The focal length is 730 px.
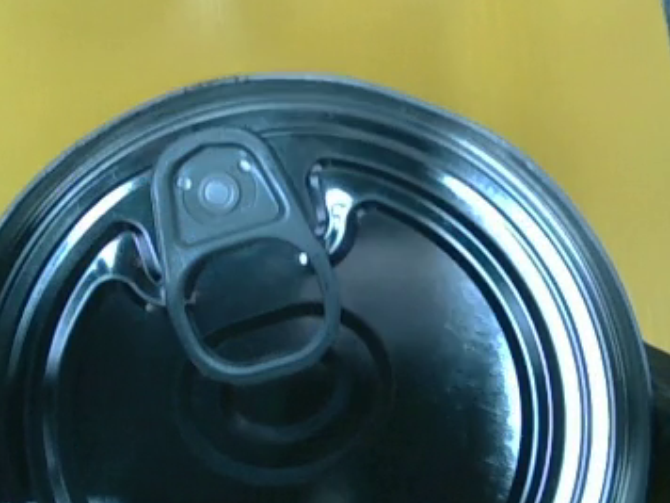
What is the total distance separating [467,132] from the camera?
0.09 m

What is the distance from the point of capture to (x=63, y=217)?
87 mm

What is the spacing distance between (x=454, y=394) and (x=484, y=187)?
0.98 inches

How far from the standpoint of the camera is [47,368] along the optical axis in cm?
8.8

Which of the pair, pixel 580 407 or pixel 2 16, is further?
pixel 2 16

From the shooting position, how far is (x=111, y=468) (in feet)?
0.28

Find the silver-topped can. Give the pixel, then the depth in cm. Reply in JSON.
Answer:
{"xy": [288, 377], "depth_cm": 8.8}

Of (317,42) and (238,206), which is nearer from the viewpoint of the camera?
(238,206)

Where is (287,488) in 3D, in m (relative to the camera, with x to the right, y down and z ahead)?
(-0.005, 0.027, 0.086)

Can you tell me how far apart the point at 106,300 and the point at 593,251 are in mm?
58

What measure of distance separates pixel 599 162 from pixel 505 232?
140mm

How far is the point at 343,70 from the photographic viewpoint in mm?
210

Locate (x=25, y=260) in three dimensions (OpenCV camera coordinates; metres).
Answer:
(-0.036, 0.001, 0.086)

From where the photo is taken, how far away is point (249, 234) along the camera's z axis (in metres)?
0.09

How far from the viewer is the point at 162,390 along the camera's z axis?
8.8 cm

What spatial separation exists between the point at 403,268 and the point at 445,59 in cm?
13.9

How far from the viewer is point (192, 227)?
0.09 metres

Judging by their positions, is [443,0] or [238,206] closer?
[238,206]
